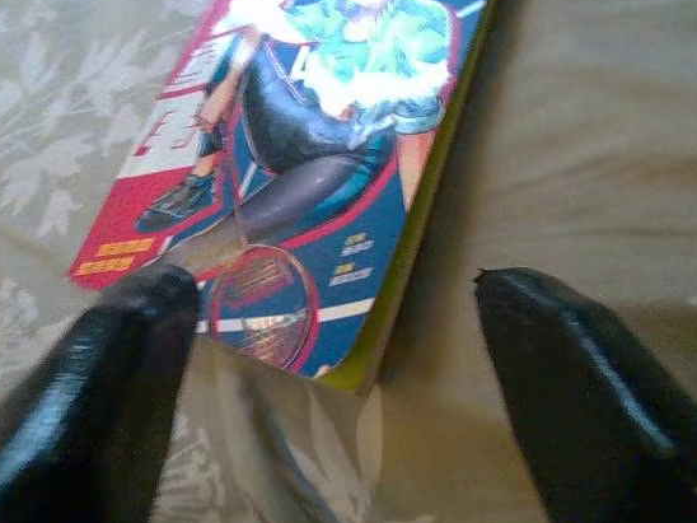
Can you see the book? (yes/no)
Yes
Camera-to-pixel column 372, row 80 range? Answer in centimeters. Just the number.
16.8
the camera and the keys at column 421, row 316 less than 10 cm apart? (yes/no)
Not in view
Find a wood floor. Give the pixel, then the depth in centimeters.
No wood floor in view
